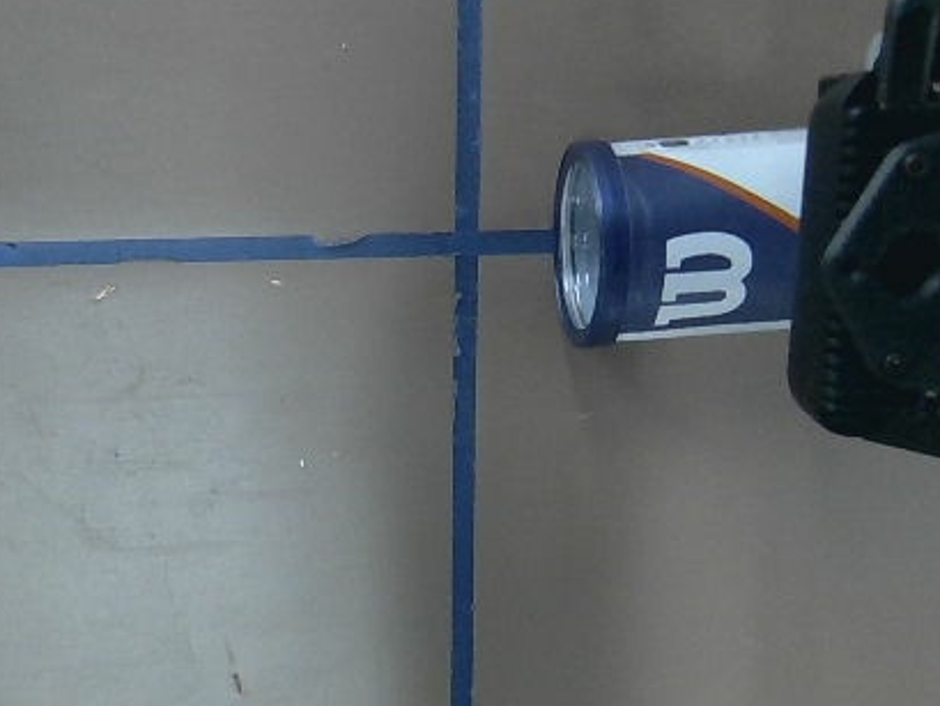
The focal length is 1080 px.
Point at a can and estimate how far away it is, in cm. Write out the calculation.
Position in the image: (679, 231)
Edges: (677, 138), (688, 333)
Span in pixels = sqrt((688 - 677)**2 + (333 - 138)**2) = 195 px
Physical span ~ 7.0 cm
Distance = focal length * physical span / span in pixels = 1080 * 7.0 / 195 = 38.8 cm
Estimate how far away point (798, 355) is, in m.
0.27
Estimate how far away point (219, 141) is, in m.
0.44
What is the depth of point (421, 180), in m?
0.44
